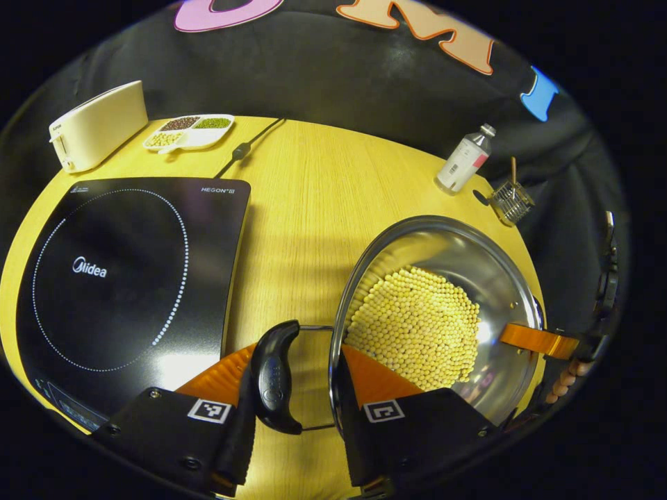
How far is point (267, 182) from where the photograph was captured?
26.6 centimetres

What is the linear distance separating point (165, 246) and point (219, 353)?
0.331ft

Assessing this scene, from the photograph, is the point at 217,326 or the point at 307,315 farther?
the point at 307,315

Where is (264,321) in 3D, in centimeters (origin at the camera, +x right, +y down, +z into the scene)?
(-5.7, 6.9, 17.3)

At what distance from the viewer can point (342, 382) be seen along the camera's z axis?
0.318 ft

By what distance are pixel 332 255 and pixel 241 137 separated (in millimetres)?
282

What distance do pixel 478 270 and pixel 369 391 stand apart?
204 mm

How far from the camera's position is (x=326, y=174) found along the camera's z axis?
30.6cm

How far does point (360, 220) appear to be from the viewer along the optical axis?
0.272 m

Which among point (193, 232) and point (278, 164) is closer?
point (193, 232)

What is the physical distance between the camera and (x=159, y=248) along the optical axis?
0.437 ft

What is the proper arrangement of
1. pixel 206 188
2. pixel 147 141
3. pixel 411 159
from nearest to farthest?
pixel 206 188 → pixel 147 141 → pixel 411 159

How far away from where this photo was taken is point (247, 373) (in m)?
0.094

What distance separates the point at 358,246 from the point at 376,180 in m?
0.151

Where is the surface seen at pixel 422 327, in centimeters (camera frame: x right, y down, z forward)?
(8.9, 8.3, 19.2)

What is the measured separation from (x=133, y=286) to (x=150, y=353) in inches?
2.31

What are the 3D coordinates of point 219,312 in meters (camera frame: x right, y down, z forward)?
(-0.074, 0.047, 0.126)

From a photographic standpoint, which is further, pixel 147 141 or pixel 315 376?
pixel 147 141

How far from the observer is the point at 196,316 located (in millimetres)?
119

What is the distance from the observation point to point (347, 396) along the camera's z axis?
82 millimetres

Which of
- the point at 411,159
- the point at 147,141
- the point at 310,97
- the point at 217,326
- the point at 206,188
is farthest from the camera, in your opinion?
the point at 411,159

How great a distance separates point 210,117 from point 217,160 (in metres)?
0.168

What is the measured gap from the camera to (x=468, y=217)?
0.364 m
